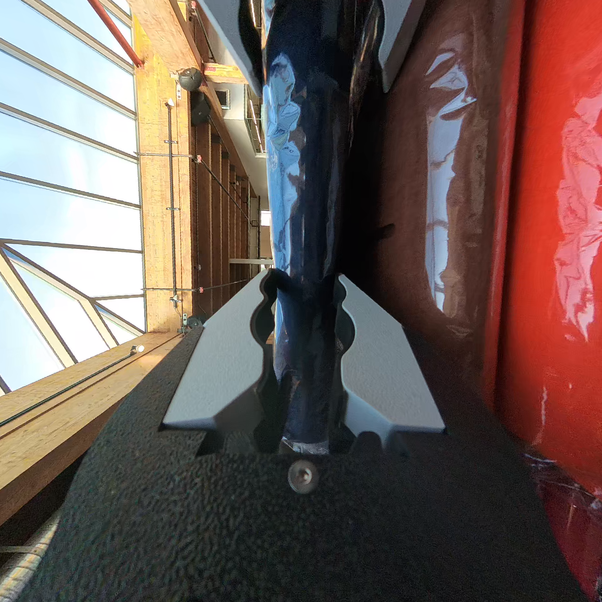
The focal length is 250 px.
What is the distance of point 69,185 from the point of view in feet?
12.802

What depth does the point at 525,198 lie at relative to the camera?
4.15 inches

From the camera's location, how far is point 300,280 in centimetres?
12.6

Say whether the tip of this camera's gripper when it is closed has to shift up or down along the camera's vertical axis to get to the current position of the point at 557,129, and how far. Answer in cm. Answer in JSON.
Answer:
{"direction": "up", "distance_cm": 4.9}

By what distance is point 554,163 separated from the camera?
3.79 inches

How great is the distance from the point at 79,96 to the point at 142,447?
20.117 feet

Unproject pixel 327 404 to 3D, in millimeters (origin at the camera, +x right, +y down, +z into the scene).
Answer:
(15, 58, 141)

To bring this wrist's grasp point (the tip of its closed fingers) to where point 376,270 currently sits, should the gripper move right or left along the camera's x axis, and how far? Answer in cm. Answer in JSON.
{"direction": "right", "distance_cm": 4.4}

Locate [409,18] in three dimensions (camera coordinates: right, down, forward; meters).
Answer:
(0.041, -0.108, 0.096)

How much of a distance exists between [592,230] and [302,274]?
0.359ft

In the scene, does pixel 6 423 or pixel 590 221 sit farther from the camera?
pixel 6 423

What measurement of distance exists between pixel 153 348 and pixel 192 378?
179.26 inches

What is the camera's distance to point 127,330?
4802 millimetres

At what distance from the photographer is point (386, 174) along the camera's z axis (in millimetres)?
134

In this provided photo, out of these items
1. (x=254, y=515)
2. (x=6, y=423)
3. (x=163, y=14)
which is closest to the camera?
(x=254, y=515)

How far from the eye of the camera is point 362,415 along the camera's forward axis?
0.068 m

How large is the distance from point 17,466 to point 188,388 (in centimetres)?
257.3

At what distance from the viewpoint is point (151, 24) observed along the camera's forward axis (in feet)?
11.734

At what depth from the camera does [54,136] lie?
12.232 ft

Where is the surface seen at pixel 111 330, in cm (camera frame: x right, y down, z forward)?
(-336.7, 53.1, 447.9)

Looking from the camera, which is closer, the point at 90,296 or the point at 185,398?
the point at 185,398

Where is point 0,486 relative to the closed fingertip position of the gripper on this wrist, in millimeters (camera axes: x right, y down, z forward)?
(-1743, 1088, 1311)

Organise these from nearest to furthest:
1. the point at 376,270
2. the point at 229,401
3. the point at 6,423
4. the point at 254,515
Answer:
the point at 254,515, the point at 229,401, the point at 376,270, the point at 6,423

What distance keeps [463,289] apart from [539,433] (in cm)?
6.8

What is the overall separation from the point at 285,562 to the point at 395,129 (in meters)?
0.162

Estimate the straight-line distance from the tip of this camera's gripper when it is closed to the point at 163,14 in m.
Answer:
5.388

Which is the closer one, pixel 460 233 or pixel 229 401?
pixel 229 401
